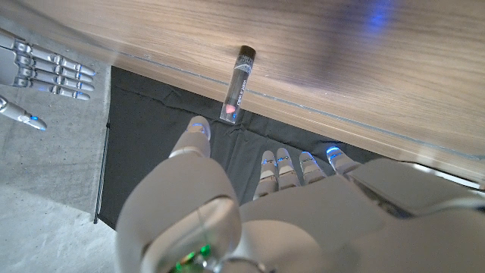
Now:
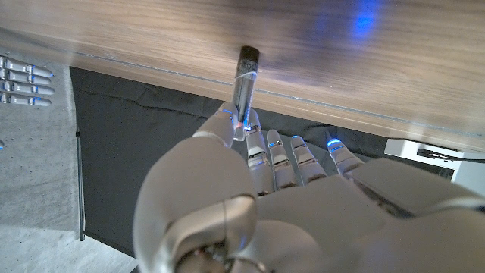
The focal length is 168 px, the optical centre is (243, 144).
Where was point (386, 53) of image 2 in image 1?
[357, 61]
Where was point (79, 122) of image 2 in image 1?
[110, 115]
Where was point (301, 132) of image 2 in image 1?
[310, 146]
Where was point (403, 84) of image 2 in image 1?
[382, 92]
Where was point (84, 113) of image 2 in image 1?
[116, 107]
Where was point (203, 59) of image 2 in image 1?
[220, 62]
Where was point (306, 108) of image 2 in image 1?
[311, 119]
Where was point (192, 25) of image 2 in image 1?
[212, 32]
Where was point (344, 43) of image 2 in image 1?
[323, 51]
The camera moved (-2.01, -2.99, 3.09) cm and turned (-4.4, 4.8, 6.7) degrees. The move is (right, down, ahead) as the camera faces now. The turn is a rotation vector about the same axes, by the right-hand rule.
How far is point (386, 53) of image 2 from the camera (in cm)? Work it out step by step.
In image 1: (357, 61)
Lens distortion: small, but non-square pixels can throw off triangulation
Depth by eye ≈ 11.0 cm
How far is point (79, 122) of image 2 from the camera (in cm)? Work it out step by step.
In image 1: (110, 115)
Lens distortion: small
Corrected for the turn = (110, 115) rotated by (4.4, -4.8, -6.7) degrees = (80, 117)
Parallax in y = 117 − 122 = -5 px, too small to triangulate
Depth by eye ≈ 81.9 cm
